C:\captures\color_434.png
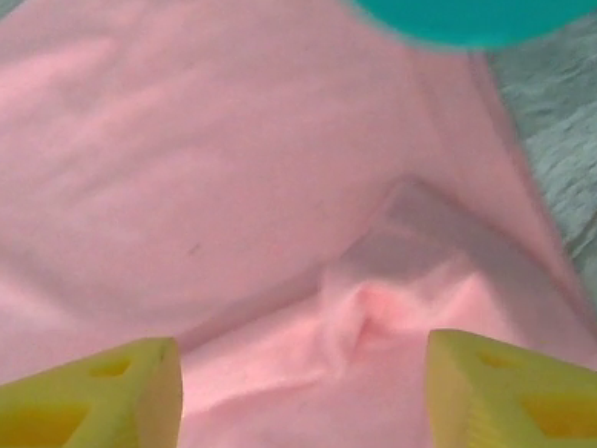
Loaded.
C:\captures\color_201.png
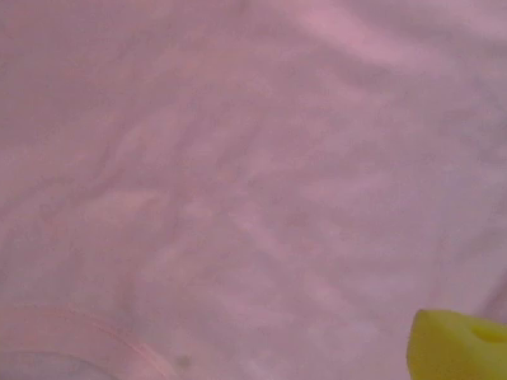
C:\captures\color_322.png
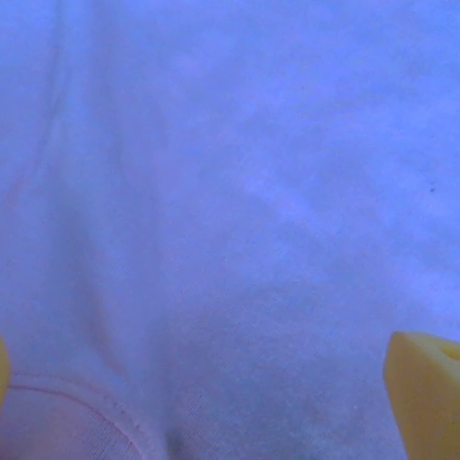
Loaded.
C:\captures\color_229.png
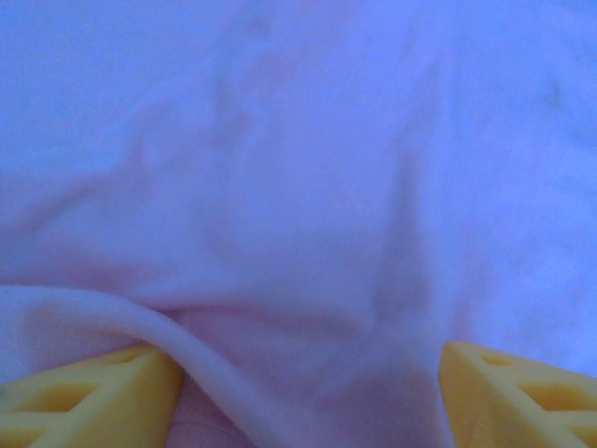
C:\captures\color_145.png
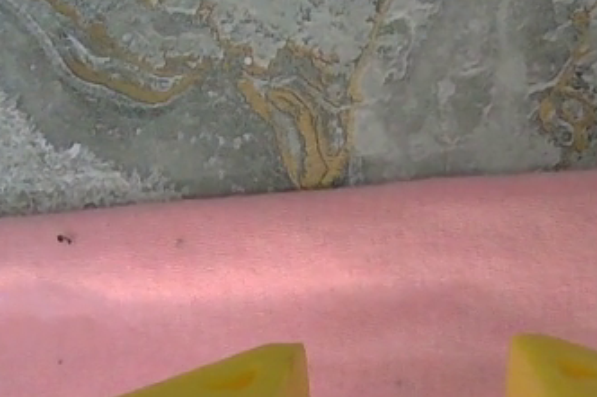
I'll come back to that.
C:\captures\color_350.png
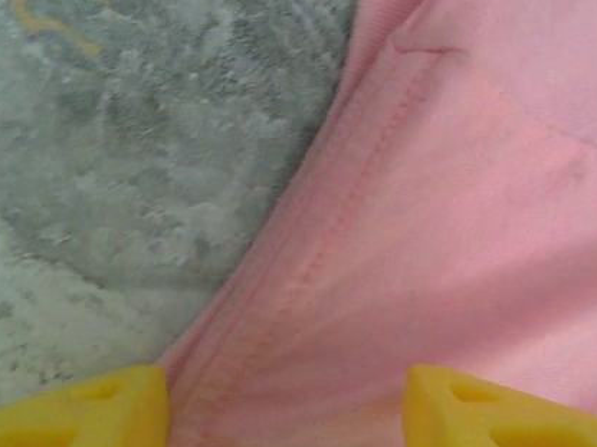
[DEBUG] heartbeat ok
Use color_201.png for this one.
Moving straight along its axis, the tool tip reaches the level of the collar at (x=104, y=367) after 3.7 inches.
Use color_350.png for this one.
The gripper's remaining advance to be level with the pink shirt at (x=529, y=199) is 1.4 inches.
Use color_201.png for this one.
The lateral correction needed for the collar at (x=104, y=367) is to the left.
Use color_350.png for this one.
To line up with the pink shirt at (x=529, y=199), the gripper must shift right.
